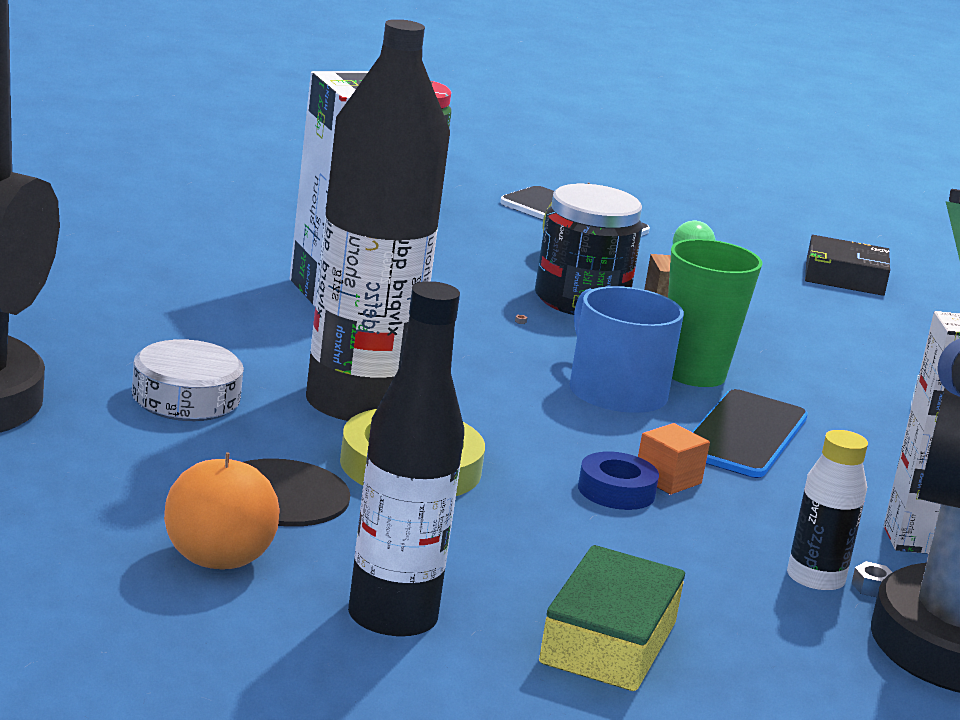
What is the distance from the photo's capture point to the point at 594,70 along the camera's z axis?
271.7 centimetres

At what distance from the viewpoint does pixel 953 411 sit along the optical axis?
1.335 m

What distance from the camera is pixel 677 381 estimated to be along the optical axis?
5.899 ft

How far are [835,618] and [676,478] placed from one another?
0.634ft

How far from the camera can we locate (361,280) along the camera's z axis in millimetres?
1590

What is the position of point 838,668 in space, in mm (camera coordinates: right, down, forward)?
(239, 206, 1385)

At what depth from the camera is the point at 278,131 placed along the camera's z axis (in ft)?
7.542

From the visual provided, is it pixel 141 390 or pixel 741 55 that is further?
pixel 741 55

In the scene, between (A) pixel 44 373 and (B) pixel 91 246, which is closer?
(A) pixel 44 373

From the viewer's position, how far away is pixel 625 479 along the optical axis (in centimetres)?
156.3

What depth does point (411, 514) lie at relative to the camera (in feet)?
4.307

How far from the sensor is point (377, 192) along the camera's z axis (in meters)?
1.562

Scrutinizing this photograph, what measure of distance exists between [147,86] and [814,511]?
3.901 ft

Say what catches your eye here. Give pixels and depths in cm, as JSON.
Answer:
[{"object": "jar", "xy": [587, 243], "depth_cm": 187.5}, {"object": "sponge", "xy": [612, 617], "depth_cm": 132.5}]

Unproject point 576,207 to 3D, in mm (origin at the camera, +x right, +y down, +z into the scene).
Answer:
(87, -138, 1873)

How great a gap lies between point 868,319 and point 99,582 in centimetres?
91.3

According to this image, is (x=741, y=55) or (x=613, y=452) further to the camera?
(x=741, y=55)

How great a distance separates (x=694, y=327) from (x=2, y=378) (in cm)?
58.4
